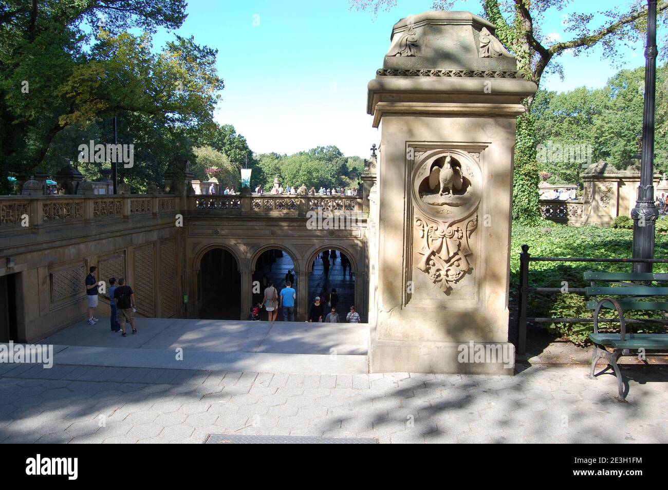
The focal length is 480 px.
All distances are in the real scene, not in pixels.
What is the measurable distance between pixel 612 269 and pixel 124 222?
43.5 ft

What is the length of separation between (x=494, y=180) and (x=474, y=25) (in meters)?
1.64

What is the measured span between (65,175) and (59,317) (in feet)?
30.2

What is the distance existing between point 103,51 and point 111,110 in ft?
7.30

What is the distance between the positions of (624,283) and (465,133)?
140 inches

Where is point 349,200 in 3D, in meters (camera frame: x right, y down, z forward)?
(0.74, -2.09, 22.72)

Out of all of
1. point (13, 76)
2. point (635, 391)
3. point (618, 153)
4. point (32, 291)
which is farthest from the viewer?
point (618, 153)

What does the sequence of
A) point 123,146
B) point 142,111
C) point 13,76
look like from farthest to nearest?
1. point 123,146
2. point 142,111
3. point 13,76

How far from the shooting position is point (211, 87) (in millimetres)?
20344

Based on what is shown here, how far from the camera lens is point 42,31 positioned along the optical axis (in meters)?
16.1

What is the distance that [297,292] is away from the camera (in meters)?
23.2

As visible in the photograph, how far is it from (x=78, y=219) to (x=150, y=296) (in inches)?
239

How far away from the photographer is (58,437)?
3.85 metres

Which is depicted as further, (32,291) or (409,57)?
(32,291)

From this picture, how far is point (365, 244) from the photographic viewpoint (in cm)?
2208

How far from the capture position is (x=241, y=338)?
7.47 meters

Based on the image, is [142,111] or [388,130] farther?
[142,111]

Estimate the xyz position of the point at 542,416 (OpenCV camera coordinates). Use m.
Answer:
(1.81, 1.49, 4.20)

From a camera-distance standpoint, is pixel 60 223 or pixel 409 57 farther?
pixel 60 223

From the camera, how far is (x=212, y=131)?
21.1 metres

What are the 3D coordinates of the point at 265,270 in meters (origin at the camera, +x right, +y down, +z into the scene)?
(-5.20, 1.97, 36.66)

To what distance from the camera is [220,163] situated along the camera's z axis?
70.6 m
